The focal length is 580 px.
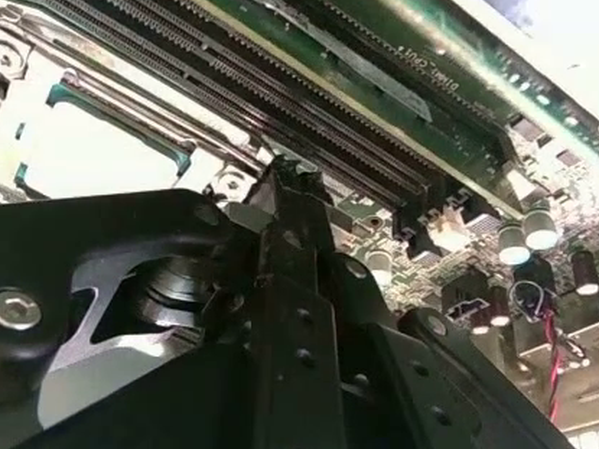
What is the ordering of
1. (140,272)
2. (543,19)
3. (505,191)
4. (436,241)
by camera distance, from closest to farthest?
(543,19) → (140,272) → (505,191) → (436,241)

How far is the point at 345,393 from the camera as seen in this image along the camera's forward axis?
9.1cm

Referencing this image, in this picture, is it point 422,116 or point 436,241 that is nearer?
point 422,116

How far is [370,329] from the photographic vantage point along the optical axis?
0.100 metres

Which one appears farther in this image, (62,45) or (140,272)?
(62,45)

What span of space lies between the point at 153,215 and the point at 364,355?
0.143 feet

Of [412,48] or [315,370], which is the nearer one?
[315,370]

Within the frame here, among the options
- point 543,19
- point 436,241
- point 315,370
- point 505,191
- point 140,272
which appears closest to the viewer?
point 543,19

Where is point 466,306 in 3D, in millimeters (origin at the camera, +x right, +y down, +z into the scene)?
(54, 27, 190)

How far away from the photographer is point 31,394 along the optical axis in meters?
0.068

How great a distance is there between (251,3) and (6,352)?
0.074 metres

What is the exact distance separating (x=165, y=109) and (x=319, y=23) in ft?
0.166

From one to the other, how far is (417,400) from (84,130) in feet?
0.381

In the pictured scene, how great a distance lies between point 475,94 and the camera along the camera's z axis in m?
0.142

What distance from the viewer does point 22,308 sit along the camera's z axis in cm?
6.8

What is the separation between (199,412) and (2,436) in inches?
0.92

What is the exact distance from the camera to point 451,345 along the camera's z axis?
0.370 ft

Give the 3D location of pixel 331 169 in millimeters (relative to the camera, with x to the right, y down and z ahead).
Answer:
(9, -15, 161)

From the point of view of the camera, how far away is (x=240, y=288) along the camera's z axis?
111 millimetres

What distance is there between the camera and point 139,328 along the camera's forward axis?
104 millimetres

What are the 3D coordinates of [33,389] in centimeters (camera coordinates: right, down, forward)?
(-3.3, 2.1, 6.9)

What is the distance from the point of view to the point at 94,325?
9.4 centimetres
